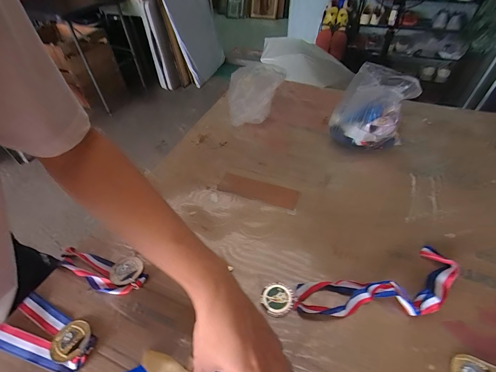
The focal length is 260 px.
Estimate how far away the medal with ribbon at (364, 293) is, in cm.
37.2
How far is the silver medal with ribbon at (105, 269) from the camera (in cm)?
41.4
